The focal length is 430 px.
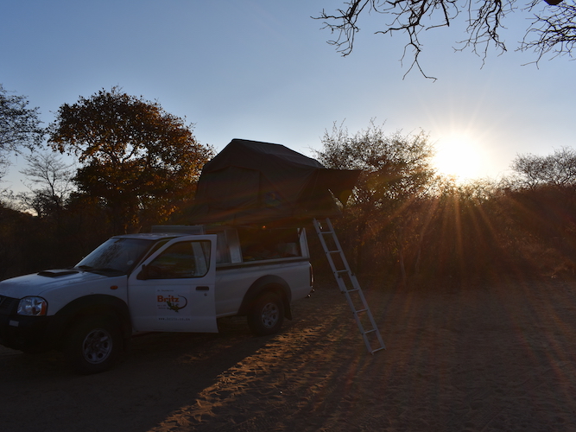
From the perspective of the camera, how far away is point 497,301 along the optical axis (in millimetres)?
12250

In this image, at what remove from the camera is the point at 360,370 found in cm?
612

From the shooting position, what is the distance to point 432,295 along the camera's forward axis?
45.2 ft

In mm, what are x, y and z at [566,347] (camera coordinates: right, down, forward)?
(4578, 2169, 7155)

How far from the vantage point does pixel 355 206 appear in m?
15.5

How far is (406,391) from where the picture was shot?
523 centimetres

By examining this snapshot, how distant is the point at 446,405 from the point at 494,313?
6.73 m

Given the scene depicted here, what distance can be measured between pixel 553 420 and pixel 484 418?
2.17 ft

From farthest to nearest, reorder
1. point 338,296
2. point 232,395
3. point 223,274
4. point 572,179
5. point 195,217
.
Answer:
point 572,179 → point 338,296 → point 195,217 → point 223,274 → point 232,395

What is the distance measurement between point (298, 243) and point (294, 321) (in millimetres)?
1878

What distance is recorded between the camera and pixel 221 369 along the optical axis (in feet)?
20.0

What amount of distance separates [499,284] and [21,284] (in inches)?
569

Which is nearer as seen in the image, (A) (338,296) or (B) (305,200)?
(B) (305,200)

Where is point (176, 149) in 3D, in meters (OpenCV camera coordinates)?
(-4.32, -2.59, 16.70)

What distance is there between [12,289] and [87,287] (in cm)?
96

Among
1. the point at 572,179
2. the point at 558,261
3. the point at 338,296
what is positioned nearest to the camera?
the point at 338,296

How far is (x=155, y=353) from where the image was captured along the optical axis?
681 cm

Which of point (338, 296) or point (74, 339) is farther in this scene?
point (338, 296)

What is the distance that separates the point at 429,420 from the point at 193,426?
7.84 ft

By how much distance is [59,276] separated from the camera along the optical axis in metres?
5.91

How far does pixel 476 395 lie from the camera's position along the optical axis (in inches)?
200

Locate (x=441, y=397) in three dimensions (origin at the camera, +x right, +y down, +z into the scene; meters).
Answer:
(1.78, 2.10, 5.01)

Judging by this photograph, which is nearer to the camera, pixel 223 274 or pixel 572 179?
pixel 223 274
